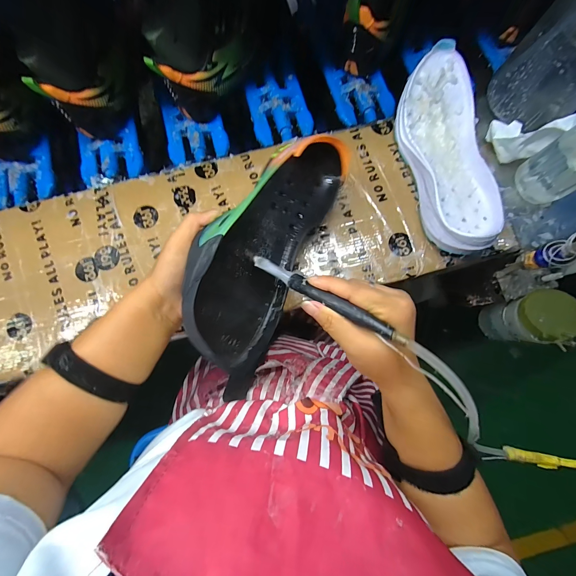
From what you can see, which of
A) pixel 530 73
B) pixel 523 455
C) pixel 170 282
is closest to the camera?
pixel 170 282

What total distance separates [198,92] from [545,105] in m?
0.477

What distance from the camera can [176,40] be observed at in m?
0.369

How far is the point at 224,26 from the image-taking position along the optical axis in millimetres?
403

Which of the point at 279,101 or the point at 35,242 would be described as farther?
the point at 279,101

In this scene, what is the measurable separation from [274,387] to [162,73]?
1.410 feet

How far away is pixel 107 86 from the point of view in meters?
0.423

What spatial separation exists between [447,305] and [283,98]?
1.063 m

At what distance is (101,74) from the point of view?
41.4cm

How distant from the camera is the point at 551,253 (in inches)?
14.29

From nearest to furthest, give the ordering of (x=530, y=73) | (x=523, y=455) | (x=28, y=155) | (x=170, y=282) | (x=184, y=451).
(x=184, y=451) < (x=170, y=282) < (x=523, y=455) < (x=530, y=73) < (x=28, y=155)

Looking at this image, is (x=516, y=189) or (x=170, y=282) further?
(x=516, y=189)

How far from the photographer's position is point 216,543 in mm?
149

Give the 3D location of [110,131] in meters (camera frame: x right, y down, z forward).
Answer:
(-0.279, -0.247, 0.458)

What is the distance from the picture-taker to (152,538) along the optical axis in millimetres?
147

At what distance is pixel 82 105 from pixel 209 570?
0.537 m

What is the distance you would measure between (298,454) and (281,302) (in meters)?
0.145

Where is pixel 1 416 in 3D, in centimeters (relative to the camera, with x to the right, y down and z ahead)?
(-23.1, 10.3, 23.5)

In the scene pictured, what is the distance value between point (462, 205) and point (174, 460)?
1.385 feet

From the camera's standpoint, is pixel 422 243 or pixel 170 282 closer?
pixel 170 282

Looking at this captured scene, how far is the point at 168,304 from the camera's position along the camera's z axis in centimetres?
28.0

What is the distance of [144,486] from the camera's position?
17.3cm

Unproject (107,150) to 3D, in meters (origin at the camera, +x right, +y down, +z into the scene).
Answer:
(-0.289, -0.221, 0.466)
